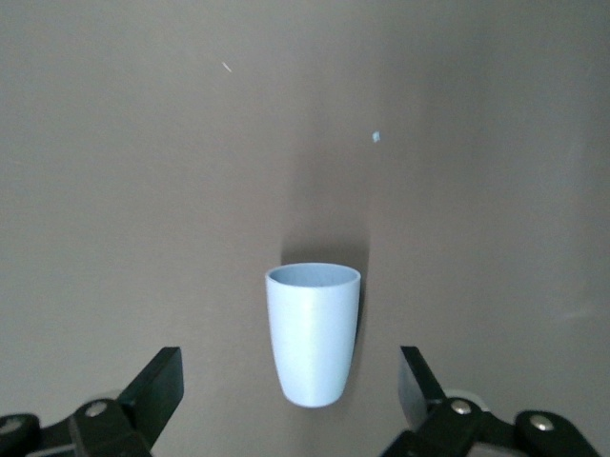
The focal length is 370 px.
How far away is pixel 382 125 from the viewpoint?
345 millimetres

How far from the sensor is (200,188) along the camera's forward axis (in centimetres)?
33.7

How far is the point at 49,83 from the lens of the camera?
32.5 cm

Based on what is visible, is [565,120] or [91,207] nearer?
[91,207]

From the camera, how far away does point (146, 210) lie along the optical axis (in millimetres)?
334

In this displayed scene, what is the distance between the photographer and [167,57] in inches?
13.04

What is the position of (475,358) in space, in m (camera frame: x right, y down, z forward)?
(0.164, 0.126, 0.358)

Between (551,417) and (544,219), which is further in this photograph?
(544,219)

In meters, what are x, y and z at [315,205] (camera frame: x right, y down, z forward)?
(0.008, -0.023, 0.344)

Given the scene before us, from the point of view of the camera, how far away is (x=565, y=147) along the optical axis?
357 millimetres

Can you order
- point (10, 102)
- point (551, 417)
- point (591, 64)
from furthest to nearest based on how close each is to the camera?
point (591, 64) → point (10, 102) → point (551, 417)

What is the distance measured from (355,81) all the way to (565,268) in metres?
0.276

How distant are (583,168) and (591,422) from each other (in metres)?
0.254

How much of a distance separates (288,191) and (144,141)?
0.452 feet

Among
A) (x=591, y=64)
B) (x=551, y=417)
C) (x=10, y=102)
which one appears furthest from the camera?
(x=591, y=64)

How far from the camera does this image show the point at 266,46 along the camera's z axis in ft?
1.104

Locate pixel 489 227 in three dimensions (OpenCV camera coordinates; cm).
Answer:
(17.6, -0.3, 35.5)

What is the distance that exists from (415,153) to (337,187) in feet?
0.263

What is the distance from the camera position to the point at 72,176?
12.96 inches

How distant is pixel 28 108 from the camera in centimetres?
32.5

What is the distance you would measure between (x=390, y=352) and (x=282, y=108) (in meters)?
0.253

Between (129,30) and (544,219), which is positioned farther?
(544,219)

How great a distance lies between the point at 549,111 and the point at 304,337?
31.7 centimetres
